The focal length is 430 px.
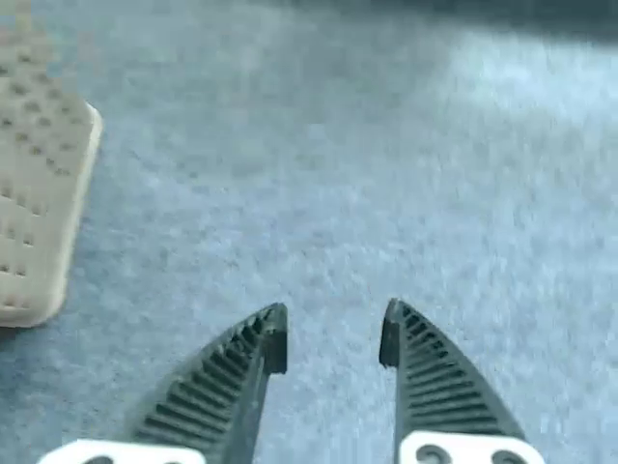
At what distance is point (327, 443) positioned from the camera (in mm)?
264

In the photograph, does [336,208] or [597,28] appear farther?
[597,28]

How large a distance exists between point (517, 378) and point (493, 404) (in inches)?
9.25

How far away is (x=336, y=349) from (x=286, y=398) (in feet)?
0.140

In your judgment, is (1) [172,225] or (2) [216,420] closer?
(2) [216,420]

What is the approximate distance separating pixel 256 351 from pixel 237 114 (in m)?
0.232

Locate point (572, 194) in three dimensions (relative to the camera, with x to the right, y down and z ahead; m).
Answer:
(0.192, -0.029, 0.332)

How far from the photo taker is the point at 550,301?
30.8 centimetres

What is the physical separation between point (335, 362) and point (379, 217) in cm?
10.1

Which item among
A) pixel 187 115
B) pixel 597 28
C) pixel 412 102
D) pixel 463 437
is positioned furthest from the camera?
pixel 597 28

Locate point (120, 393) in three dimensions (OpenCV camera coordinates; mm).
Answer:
(-115, 92, 251)

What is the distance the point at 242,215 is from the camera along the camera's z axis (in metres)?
0.287

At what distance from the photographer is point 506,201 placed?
0.322 m

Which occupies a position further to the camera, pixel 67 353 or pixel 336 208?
pixel 336 208

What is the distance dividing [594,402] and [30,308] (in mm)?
358

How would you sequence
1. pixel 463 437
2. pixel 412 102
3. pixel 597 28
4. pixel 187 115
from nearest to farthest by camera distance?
1. pixel 463 437
2. pixel 187 115
3. pixel 412 102
4. pixel 597 28

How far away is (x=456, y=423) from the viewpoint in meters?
0.082

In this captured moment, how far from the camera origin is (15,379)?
0.245m

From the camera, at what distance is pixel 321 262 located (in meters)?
0.288

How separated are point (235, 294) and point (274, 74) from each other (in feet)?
0.526

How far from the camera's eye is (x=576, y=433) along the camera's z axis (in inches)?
11.42

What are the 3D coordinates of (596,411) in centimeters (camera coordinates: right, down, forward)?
(18.8, 12.1, 29.5)

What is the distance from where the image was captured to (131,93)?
295 mm
